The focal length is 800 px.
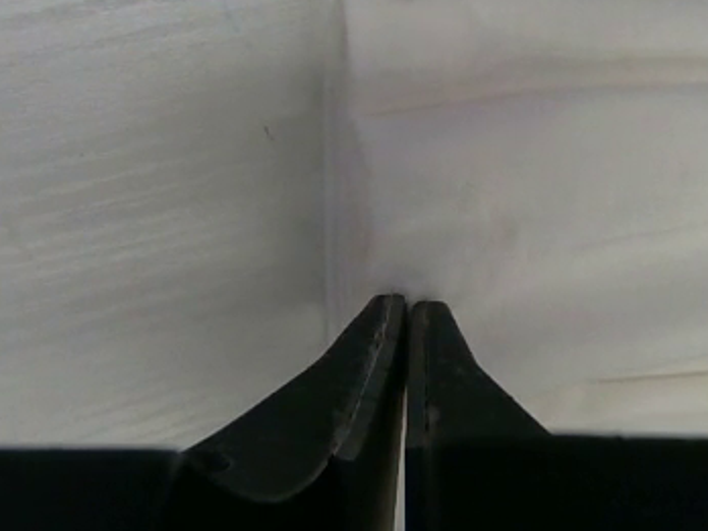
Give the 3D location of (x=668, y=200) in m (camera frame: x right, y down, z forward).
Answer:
(0.072, -0.015, 0.176)

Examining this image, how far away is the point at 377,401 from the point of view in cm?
9.6

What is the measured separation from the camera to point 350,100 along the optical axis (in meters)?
0.16

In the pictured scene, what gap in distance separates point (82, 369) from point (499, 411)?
4.18 inches

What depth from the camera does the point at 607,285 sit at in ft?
0.59

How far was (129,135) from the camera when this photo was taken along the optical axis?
0.519ft

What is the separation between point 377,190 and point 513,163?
0.100 feet

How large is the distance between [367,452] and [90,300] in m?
0.10

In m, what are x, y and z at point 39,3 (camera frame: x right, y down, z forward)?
(-0.058, -0.048, 0.150)

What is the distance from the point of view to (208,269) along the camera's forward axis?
0.17m

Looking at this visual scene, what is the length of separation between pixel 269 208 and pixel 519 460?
0.14 metres

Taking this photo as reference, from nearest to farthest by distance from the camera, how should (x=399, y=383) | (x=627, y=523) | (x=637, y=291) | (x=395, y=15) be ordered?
1. (x=627, y=523)
2. (x=399, y=383)
3. (x=395, y=15)
4. (x=637, y=291)

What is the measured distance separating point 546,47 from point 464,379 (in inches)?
3.59

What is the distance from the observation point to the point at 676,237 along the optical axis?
0.586 ft

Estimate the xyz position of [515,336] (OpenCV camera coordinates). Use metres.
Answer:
(0.037, 0.016, 0.179)

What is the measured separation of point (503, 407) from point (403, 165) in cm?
8.3

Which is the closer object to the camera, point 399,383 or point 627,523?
point 627,523

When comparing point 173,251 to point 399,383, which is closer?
point 399,383

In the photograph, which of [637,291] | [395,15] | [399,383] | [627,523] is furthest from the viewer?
[637,291]

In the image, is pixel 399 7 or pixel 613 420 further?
pixel 613 420

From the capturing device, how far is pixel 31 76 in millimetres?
153

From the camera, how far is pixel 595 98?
0.17 m

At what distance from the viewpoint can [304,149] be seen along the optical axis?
0.539 feet
